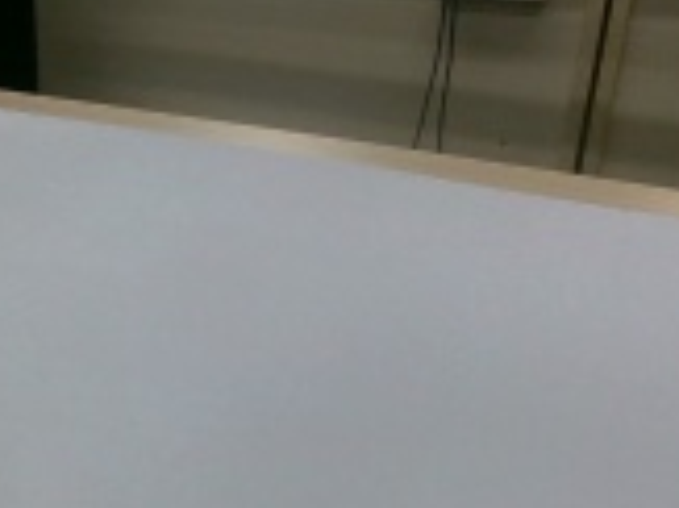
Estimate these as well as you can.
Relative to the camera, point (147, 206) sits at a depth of 41.8 cm.
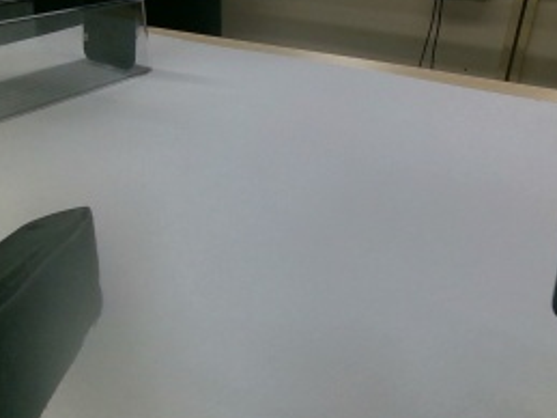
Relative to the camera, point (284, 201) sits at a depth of 26.7 cm.
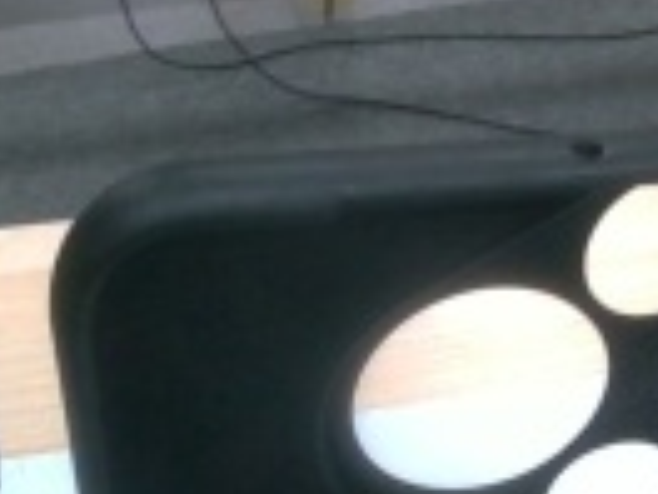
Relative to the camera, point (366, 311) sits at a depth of 10.2 cm.
